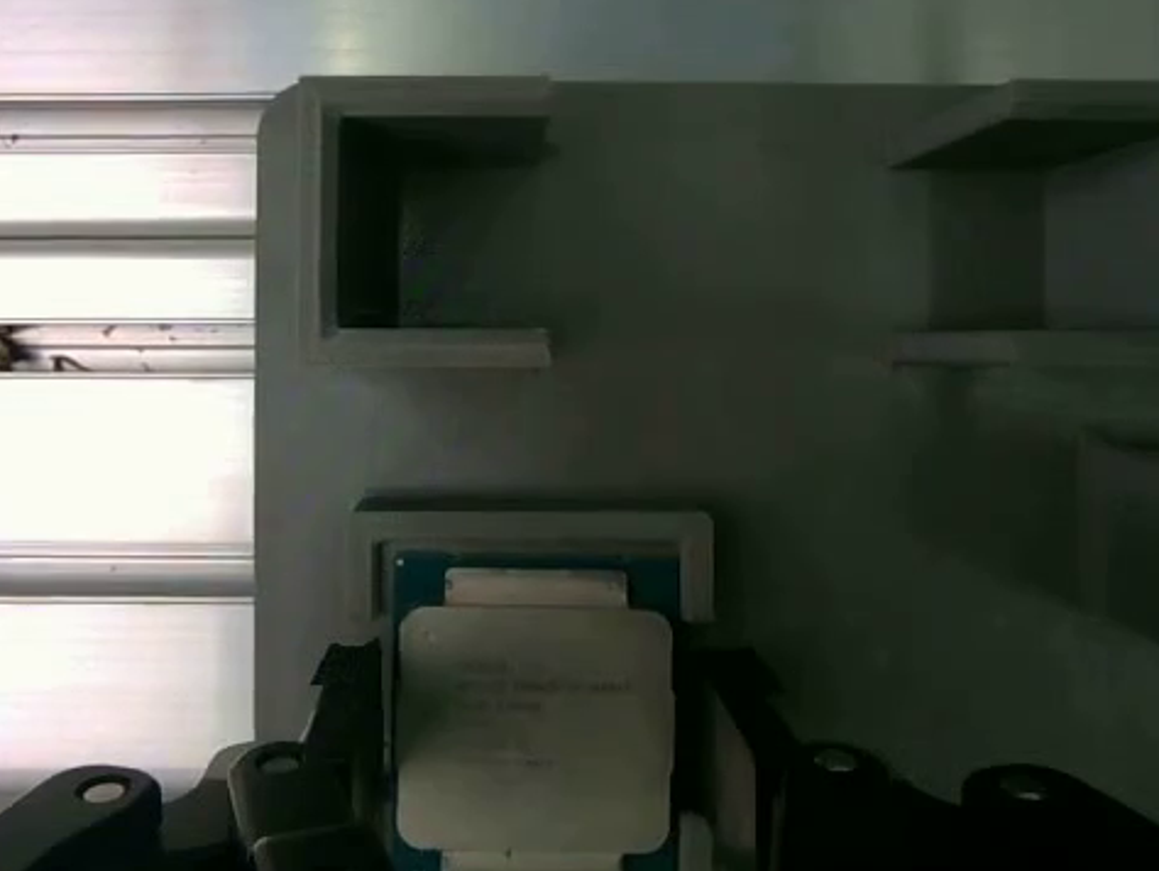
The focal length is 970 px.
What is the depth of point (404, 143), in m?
0.145
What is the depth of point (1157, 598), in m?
0.149
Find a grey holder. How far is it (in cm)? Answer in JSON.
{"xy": [1094, 206], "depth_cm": 15.1}
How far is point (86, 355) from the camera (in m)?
0.174
